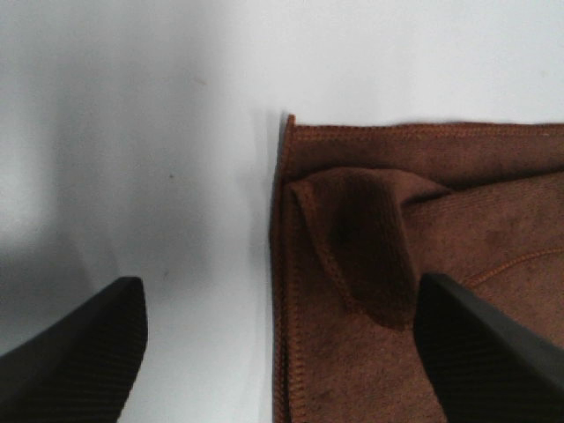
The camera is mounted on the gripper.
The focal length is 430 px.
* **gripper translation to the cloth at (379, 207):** 0.034 meters to the right, 0.016 meters up, 0.032 meters forward
